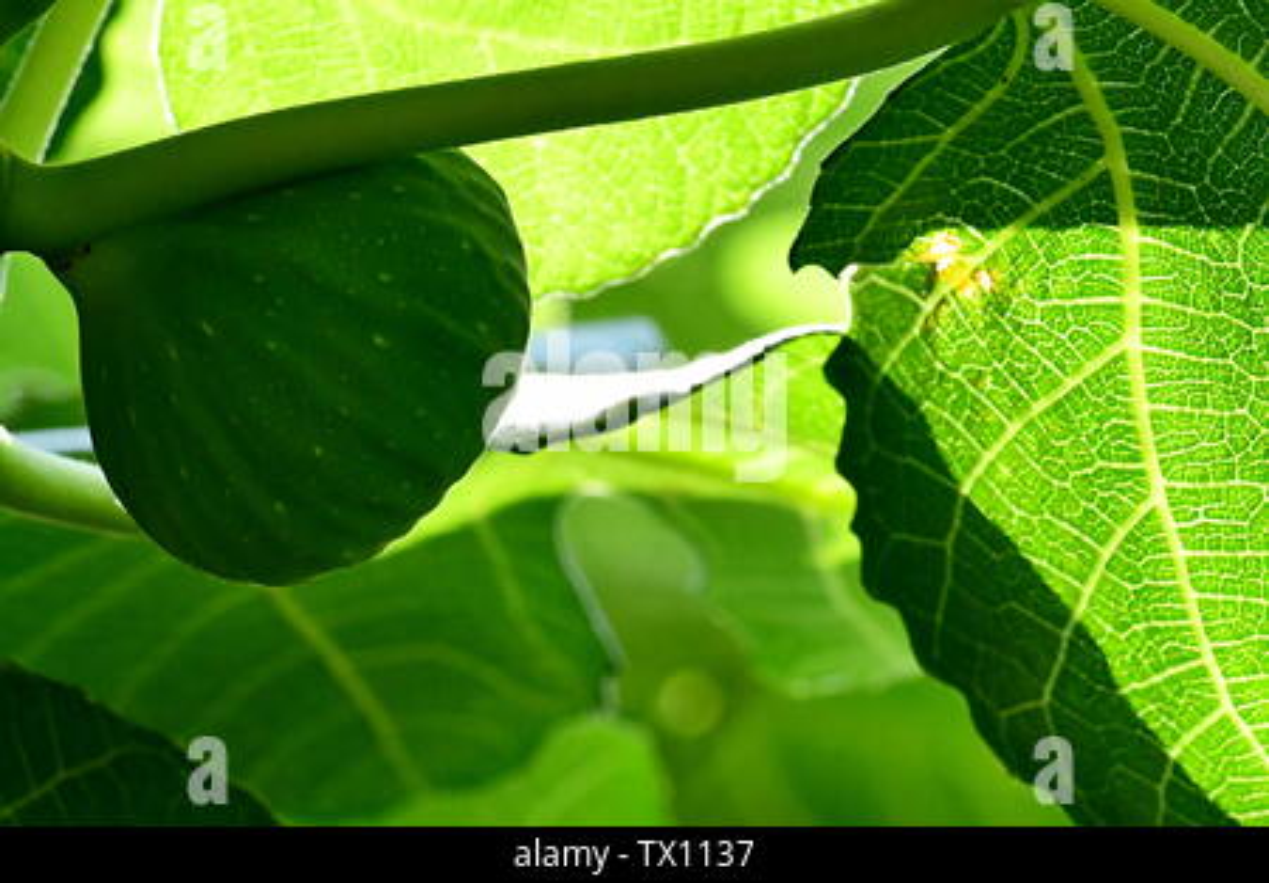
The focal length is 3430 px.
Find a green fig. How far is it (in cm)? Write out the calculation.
Location: (300, 362)
Opposite edges: (114, 480), (514, 227)
Span in the image = sqrt((514 - 114)**2 + (480 - 227)**2) = 473 px
Real span ~ 4.5 cm
Depth = focal length * real span / span in the image = 3430 * 4.5 / 473 = 32.6 cm
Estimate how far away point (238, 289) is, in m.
0.321
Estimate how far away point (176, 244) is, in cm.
31.8
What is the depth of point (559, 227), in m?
0.411
